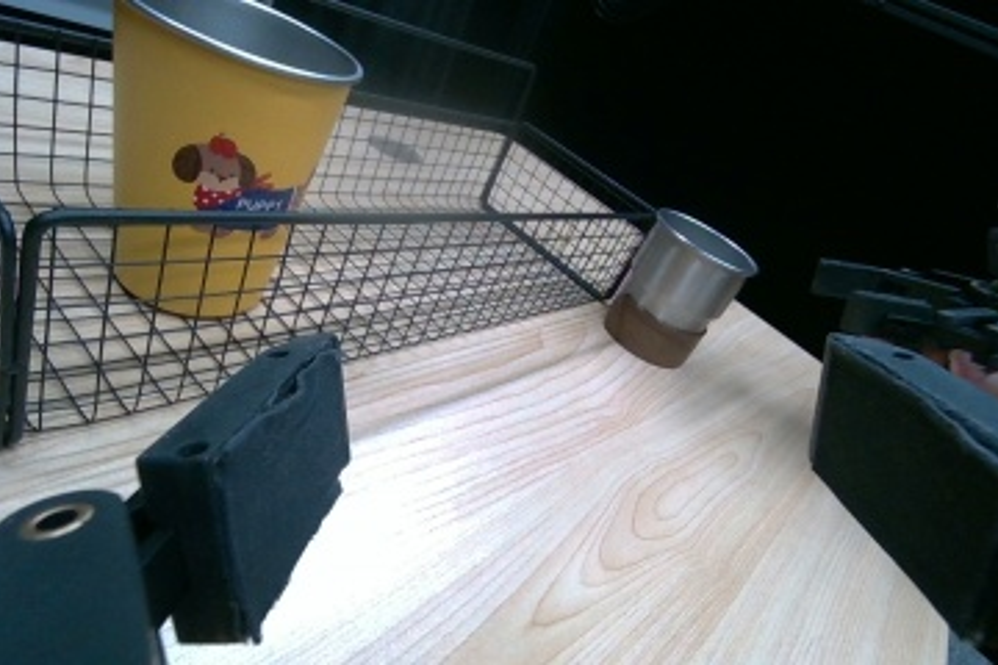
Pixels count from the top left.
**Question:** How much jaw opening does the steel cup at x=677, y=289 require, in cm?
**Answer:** About 6.6 cm, judging by the image.

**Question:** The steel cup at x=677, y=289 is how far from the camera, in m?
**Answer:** It's about 0.384 m away.

